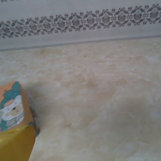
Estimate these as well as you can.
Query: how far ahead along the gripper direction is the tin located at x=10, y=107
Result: Approximately 14.7 cm.
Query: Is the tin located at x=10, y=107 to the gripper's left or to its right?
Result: Left.
